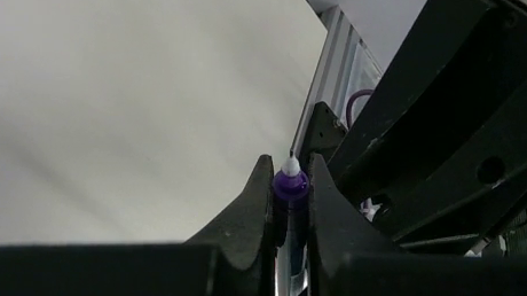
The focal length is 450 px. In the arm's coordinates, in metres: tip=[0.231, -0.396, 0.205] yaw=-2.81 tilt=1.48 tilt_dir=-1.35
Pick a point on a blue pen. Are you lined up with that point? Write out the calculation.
Blue pen: at (291, 186)
Going straight down, the gripper lands at: (28, 253)
Error right in the image ≈ -0.013 m (measured in the arm's xy plane; from this camera angle, the point appears right of the landing spot)
Error up in the image ≈ -0.013 m (measured in the arm's xy plane; from this camera angle, the point appears above the landing spot)
Image right, in the arm's axes = (cos(yaw), sin(yaw)) = (cos(-2.81), sin(-2.81)) = (-0.946, -0.326)
Image up, in the arm's axes = (-sin(yaw), cos(yaw)) = (0.326, -0.946)
Move = error right × image right + error up × image up = -0.013 × (-0.946, -0.326) + (-0.013) × (0.326, -0.946) = (0.008, 0.017) m
New position = tip + move = (0.231, -0.396) + (0.008, 0.017) = (0.239, -0.379) m
Length of the move = √(0.008² + 0.017²) = 0.019 m
Lined up (within 0.02 m)? 0.019 < 0.02, so yes
